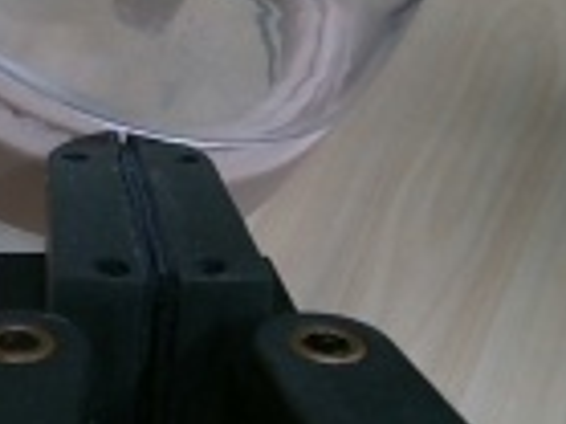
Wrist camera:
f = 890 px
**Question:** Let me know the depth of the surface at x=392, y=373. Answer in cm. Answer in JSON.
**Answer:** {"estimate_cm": 7.7}

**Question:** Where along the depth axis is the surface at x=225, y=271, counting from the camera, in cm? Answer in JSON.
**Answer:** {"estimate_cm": 8.5}

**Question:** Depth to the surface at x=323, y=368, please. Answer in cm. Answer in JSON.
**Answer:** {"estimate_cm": 7.6}

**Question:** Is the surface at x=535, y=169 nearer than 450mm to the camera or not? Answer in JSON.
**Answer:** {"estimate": true}

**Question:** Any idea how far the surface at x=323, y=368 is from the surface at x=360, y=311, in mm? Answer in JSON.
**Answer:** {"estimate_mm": 161}

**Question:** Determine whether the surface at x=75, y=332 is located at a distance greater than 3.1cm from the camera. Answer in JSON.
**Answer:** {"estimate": true}

